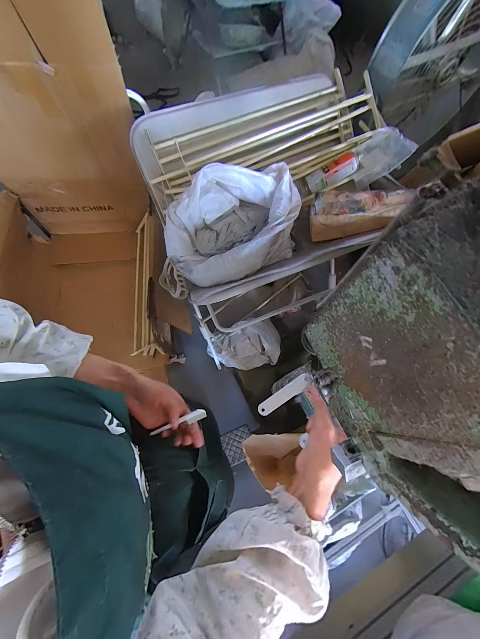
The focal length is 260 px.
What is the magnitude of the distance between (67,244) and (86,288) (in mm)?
277

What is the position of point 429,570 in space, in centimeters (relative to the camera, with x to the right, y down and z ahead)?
(38.3, 50.8, 52.0)

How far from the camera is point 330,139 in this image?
0.905 meters

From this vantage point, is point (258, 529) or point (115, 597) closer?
point (115, 597)

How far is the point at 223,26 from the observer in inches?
70.86

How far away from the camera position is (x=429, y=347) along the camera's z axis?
97 mm

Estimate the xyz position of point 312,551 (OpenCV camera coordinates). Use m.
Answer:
(0.074, 0.234, 0.260)

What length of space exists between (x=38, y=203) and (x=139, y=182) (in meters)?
0.498

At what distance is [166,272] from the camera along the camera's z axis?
0.716 m

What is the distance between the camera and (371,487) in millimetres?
1079

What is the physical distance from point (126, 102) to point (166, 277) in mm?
666

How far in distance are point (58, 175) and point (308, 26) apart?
7.277 feet

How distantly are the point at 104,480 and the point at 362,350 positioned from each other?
211 millimetres

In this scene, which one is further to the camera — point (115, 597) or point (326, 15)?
point (326, 15)

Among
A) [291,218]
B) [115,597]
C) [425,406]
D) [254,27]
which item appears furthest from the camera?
[254,27]

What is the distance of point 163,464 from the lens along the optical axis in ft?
1.258

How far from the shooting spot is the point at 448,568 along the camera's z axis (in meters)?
0.500

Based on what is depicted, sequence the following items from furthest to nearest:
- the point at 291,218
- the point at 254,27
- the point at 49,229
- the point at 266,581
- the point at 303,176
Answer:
the point at 254,27 > the point at 49,229 > the point at 303,176 > the point at 291,218 > the point at 266,581

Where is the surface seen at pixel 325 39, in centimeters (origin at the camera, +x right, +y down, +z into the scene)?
(60.2, -198.6, 182.2)

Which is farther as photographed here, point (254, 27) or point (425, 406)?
point (254, 27)

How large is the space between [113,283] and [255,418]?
42.17 inches

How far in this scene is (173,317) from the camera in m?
1.000

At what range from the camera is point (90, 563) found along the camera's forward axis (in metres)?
0.153
